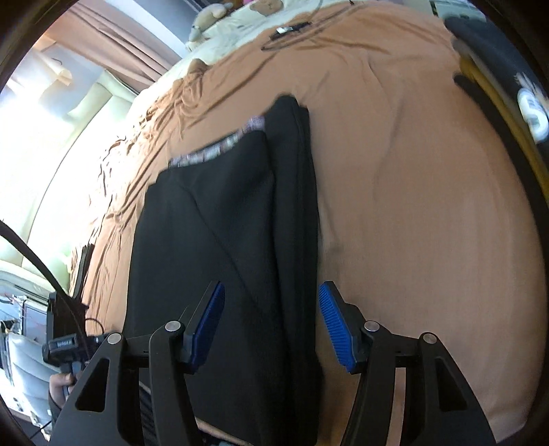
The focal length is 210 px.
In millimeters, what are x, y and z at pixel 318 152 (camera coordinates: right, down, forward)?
(51, -92, 234)

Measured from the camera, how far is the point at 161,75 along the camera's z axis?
121.7cm

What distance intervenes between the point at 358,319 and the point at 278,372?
0.100 metres

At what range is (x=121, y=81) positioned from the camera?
115.6 centimetres

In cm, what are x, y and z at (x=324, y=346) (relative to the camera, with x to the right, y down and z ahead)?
(4.0, 9.0, 15.2)

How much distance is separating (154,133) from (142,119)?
365 millimetres

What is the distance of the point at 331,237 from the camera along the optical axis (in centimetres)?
18.5

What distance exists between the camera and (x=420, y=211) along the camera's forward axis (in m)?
0.153

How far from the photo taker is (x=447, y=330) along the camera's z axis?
0.343 ft

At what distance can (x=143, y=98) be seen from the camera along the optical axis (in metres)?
1.019

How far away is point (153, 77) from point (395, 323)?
2023 millimetres

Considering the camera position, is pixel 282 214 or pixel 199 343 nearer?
pixel 199 343

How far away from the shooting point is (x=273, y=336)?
6.32 inches

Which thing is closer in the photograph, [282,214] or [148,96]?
[282,214]

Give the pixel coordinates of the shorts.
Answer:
(223, 240)

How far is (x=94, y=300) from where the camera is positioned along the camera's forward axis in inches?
18.88

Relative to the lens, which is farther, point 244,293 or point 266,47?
point 266,47

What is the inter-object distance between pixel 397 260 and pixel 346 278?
4.5cm
